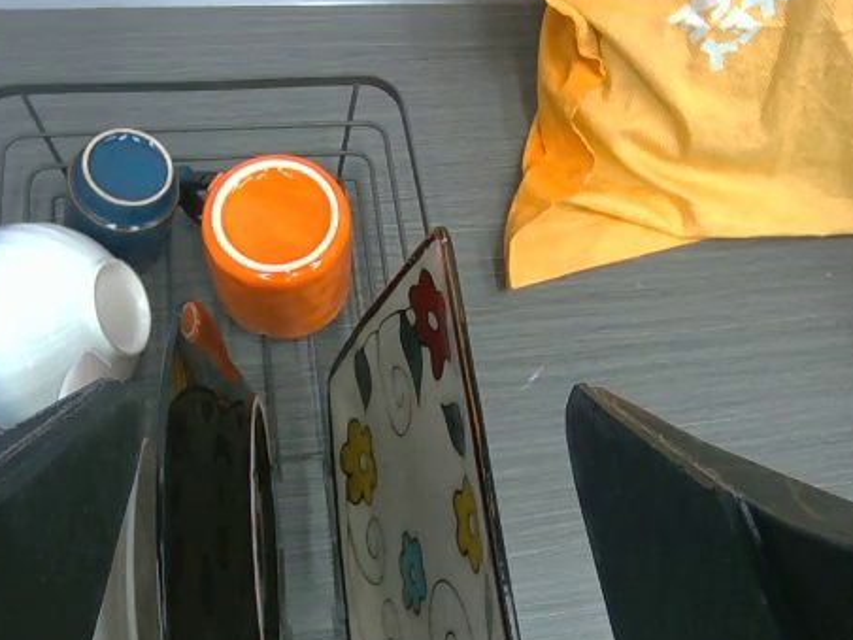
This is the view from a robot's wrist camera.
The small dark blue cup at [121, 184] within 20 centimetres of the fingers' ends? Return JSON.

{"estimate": false}

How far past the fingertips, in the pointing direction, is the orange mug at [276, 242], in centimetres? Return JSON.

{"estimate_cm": 20.4}

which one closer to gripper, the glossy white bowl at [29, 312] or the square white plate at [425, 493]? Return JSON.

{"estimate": "square white plate"}

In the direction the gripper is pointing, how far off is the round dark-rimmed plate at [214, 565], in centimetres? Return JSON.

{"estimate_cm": 1.1}

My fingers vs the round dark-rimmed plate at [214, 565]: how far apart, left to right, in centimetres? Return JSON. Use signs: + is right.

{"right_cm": -4.9}

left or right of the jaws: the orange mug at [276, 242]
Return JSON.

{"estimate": "left"}

